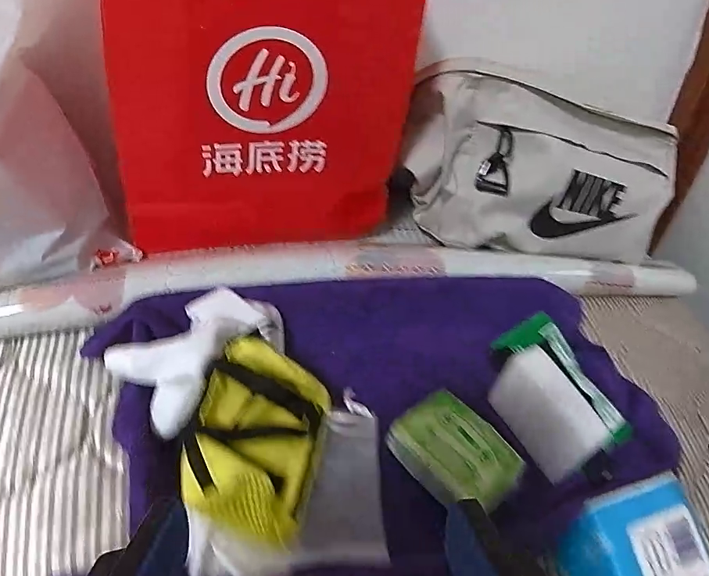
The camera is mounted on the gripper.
> Depth estimate for the grey Nike pouch at (553, 185), please. Use metres.
0.422m
> the depth at the surface at (402, 260) in metres?
0.388m
> For this image, is the surface at (153, 80) less than 0.1m away from the camera?
no
> the blue box at (639, 560) vs the purple fluffy cloth at (404, 318), which is further away
the purple fluffy cloth
> Quick one: depth of the yellow pouch at (256, 451) in metres?
0.227m
> Which one is closer up, the rolled paper tube at (280, 266) or the green tissue pack at (455, 447)?
the green tissue pack
> Camera-to-surface at (133, 494) range in metres?
0.209m
> distance the rolled paper tube at (280, 266) and the purple fluffy cloth at (404, 318)
Use metres.
0.102m
